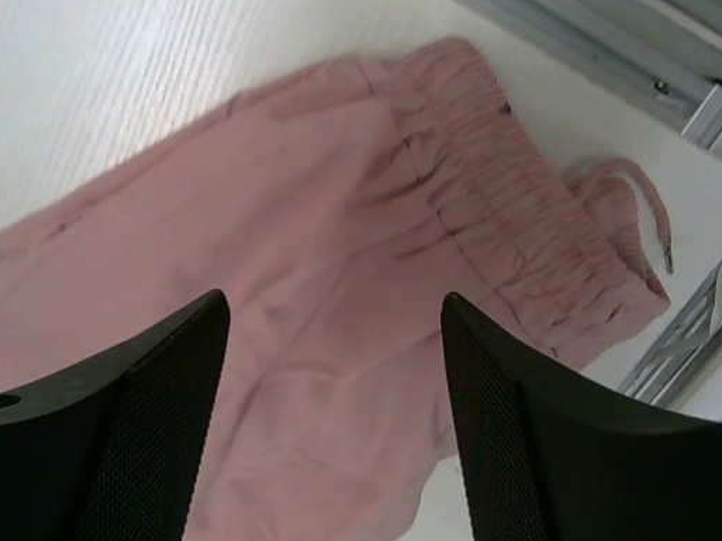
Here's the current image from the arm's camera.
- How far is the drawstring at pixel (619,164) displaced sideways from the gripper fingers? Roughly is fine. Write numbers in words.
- Right by thirteen centimetres
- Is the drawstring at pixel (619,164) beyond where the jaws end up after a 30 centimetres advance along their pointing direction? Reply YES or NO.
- NO
